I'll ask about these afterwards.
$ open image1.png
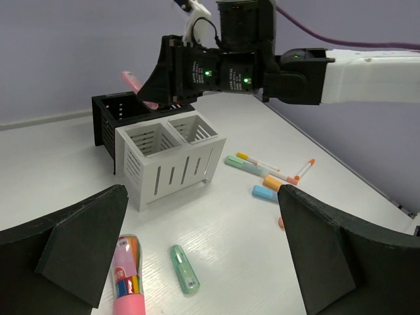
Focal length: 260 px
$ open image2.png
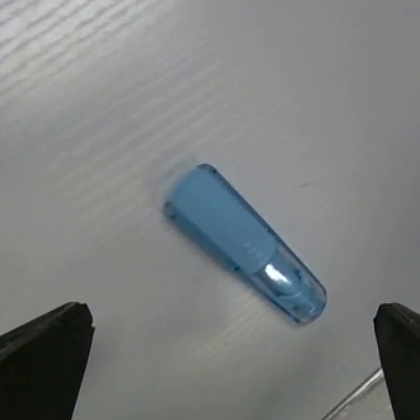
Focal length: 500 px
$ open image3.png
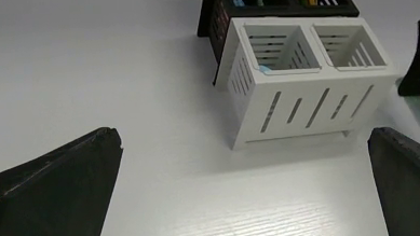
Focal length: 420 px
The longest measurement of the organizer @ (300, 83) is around 231mm.
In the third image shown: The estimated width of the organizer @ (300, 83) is 149mm.
